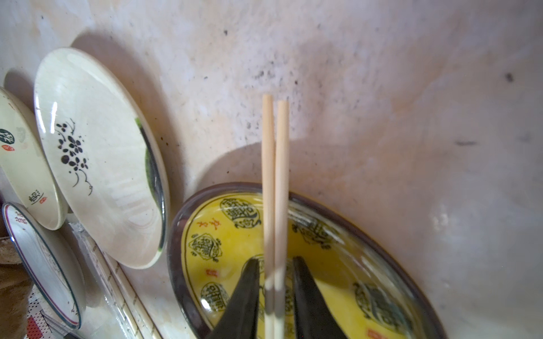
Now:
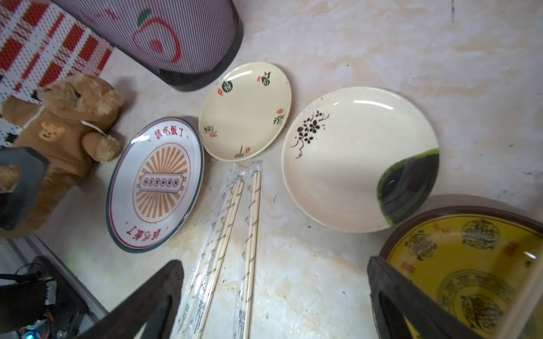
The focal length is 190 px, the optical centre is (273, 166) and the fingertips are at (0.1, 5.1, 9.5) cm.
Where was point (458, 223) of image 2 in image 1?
[216, 209]
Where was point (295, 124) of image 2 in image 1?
[51, 158]
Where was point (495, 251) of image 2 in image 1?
[262, 224]
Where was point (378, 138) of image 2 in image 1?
[117, 121]
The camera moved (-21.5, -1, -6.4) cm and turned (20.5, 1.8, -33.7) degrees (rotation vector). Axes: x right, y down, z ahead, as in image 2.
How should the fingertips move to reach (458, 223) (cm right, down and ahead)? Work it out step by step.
Same point in image 1: (216, 209)
Lens distortion: small
Corrected for the turn = (216, 209) rotated by (-20.5, -1.8, 33.7) degrees = (165, 237)
Parallax in x = 165 − 458 = -293 px
Pixels from centre = 165 − 273 = -108 px
Depth = (focal length × move right − pixels from centre × move ahead) ÷ parallax = (190 × (-21.5) − (-108) × (-6.4)) ÷ (-293) = (-4085 − 691.2) ÷ (-293) = -4776.2 ÷ (-293) = 16.3 cm
Right of the camera ≈ 15.9 cm
Down from the camera ≈ 4.6 cm
From the fingertips = (right, down, depth) − fingertips = (15.9, 4.6, 16.3) − (0.1, 5.1, 9.5) = (15.8, -0.5, 6.8) cm
Would closing now pinch that exact spot? no
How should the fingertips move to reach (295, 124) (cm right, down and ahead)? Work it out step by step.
Same point in image 1: (51, 158)
Lens distortion: small
Corrected for the turn = (51, 158) rotated by (-20.5, -1.8, 33.7) degrees = (75, 102)
Parallax in x = 75 − 295 = -220 px
Pixels from centre = 75 − 273 = -198 px
Depth = (focal length × move right − pixels from centre × move ahead) ÷ parallax = (190 × (-21.5) − (-198) × (-6.4)) ÷ (-220) = (-4085 − 1267.2) ÷ (-220) = -5352.2 ÷ (-220) = 24.3 cm
Right of the camera ≈ 2.8 cm
Down from the camera ≈ -5.1 cm
From the fingertips = (right, down, depth) − fingertips = (2.8, -5.1, 24.3) − (0.1, 5.1, 9.5) = (2.7, -10.2, 14.8) cm
Would closing now pinch that exact spot? no
